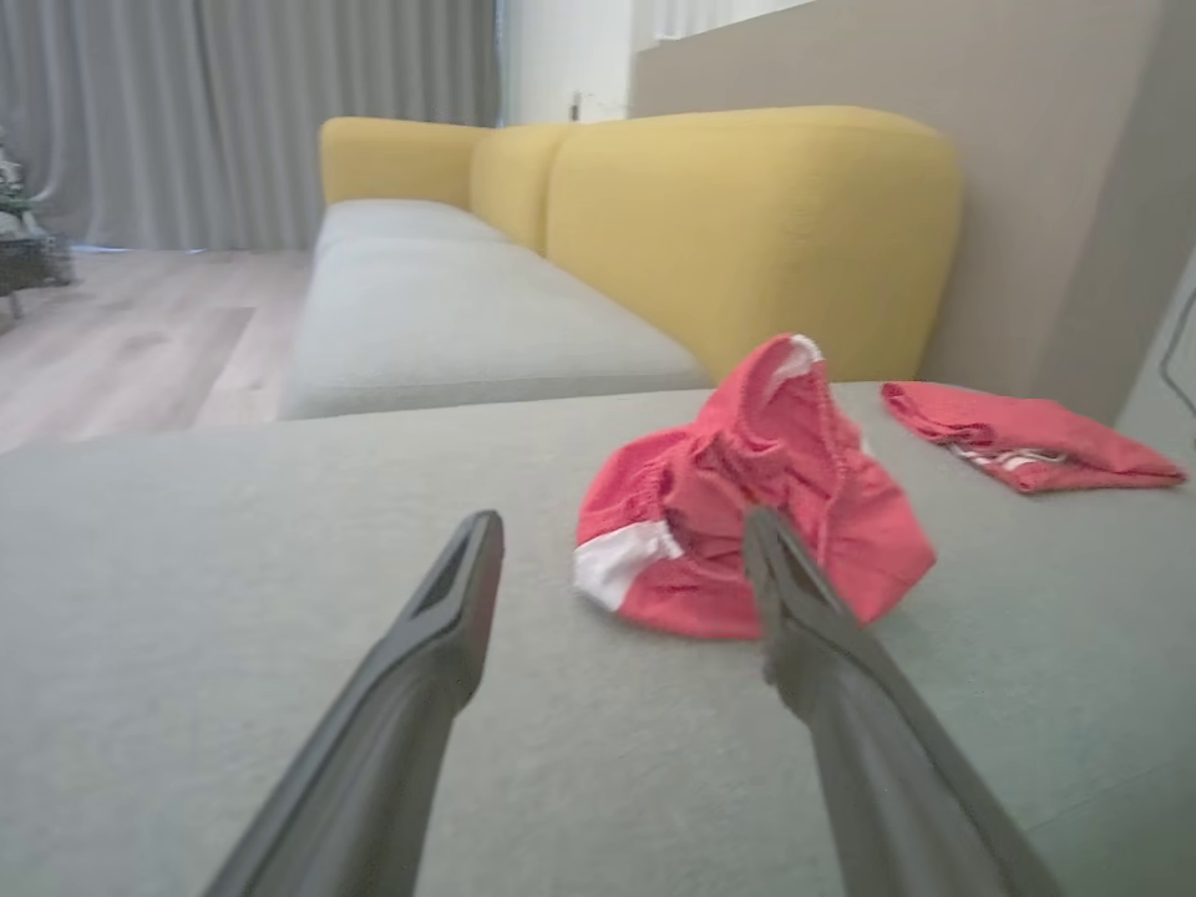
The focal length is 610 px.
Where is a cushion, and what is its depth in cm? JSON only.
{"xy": [105, 614], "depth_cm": 28.7}
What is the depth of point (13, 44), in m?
2.549
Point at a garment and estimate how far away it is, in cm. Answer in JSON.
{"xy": [770, 444], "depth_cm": 31.3}
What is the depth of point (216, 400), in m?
1.443
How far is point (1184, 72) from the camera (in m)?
0.689
